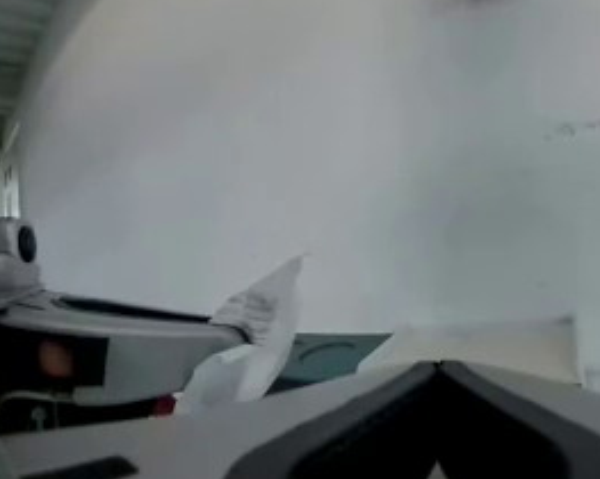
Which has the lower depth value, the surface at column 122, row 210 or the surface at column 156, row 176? the surface at column 156, row 176
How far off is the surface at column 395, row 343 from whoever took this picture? 45.1 cm
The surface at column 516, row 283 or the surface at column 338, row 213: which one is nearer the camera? the surface at column 516, row 283
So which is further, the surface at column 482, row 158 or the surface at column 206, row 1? the surface at column 206, row 1
